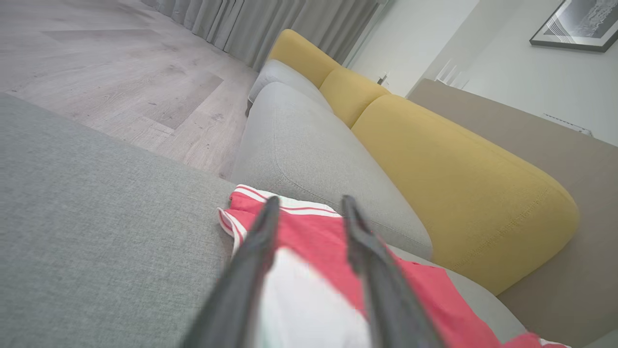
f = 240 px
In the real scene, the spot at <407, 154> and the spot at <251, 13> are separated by 293.2 centimetres, point to point.
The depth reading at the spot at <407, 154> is 100.4 centimetres.
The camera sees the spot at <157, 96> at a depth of 111.2 centimetres.
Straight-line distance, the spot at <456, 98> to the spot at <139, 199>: 155.8 centimetres.
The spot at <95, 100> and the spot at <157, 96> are 30.2 centimetres apart.
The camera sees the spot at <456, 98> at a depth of 130.4 centimetres.
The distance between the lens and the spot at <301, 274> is 21.2 centimetres.
